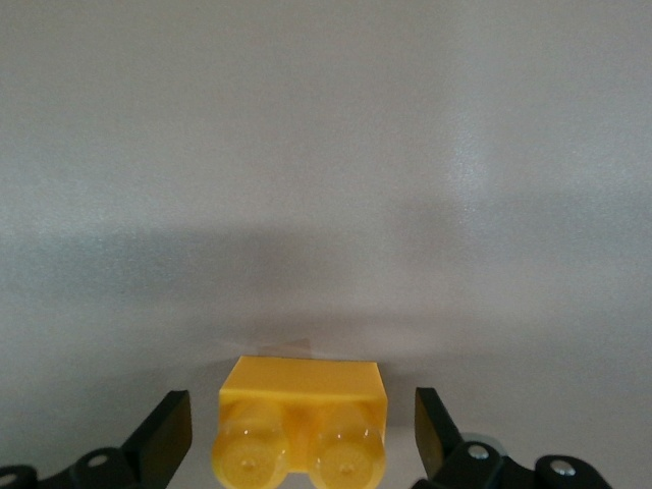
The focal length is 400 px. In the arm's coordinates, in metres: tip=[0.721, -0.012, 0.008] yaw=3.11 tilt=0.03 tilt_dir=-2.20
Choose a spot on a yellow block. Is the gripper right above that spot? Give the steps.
Yellow block: pixel (295, 415)
Going straight down, the gripper lands at: (304, 398)
Gap right in the image ≈ -0.003 m
Gap up in the image ≈ 0.001 m
Image right, in the arm's axes = (cos(yaw), sin(yaw)) = (cos(3.11), sin(3.11)) = (-1.000, 0.032)
Image up, in the arm's axes = (-sin(yaw), cos(yaw)) = (-0.032, -1.000)
Move = gap right × image right + gap up × image up = -0.003 × (-1.000, 0.032) + 0.001 × (-0.032, -1.000) = (0.003, -0.001) m
Target = tip + move = (0.721, -0.012) + (0.003, -0.001) = (0.724, -0.013) m
Length of the move = √(0.003² + (-0.001)²) = 0.003 m
Lined up (within 0.02 m)? 0.003 < 0.02, so yes
